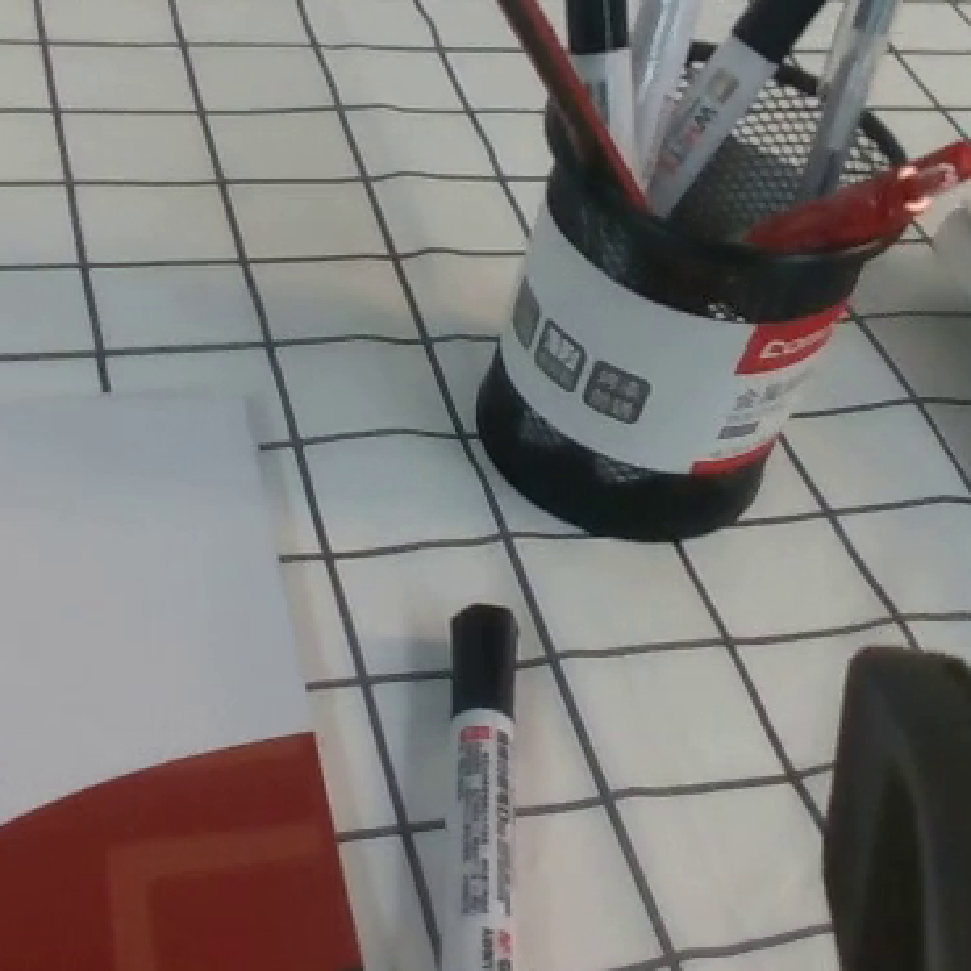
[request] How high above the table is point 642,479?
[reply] 21 mm
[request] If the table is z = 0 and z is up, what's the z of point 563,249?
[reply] 75 mm
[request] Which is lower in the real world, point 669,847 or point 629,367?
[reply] point 669,847
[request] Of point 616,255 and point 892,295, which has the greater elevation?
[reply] point 616,255
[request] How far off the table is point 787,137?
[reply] 88 mm
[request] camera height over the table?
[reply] 292 mm
